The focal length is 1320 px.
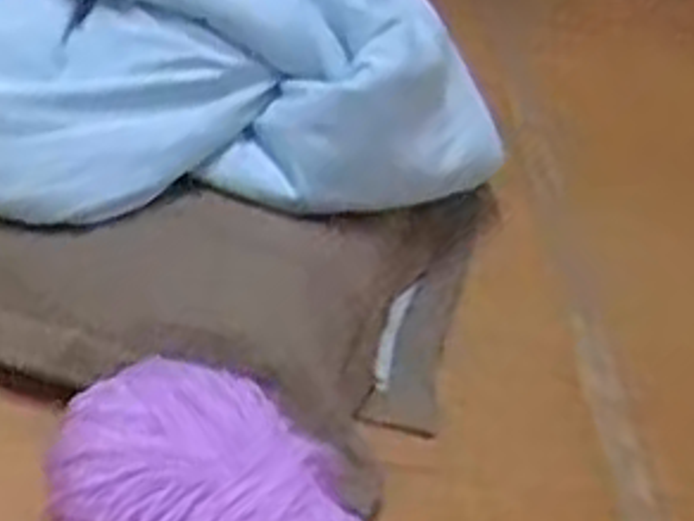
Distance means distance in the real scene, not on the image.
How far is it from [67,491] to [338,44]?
1.201 feet

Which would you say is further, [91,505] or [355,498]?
[355,498]

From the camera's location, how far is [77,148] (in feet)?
2.77

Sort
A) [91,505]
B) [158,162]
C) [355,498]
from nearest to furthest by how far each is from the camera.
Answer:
[91,505] < [355,498] < [158,162]

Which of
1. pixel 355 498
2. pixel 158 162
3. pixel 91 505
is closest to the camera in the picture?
pixel 91 505

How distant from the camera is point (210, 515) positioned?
644 mm

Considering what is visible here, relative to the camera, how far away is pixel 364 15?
89.9 centimetres

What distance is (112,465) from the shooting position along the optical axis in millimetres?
668

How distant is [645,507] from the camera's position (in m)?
0.84

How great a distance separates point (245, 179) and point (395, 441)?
0.624 feet

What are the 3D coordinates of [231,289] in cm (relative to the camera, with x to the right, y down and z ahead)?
(-7.3, 1.8, 83.6)

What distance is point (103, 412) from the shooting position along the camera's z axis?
69.0 cm

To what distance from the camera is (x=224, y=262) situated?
840mm

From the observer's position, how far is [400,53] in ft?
2.91

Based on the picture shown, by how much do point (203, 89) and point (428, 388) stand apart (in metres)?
0.24

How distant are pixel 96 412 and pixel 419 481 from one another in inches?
8.20

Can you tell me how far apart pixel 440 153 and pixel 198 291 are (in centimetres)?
21.1

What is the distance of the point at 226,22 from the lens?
87.4 centimetres

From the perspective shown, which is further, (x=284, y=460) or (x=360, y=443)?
(x=360, y=443)

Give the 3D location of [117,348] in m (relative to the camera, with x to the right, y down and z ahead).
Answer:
(-0.143, 0.055, 0.823)

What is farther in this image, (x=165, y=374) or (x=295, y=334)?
(x=295, y=334)

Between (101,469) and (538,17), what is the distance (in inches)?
37.25

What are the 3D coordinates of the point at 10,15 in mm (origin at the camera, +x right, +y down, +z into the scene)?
(-218, -159, 832)
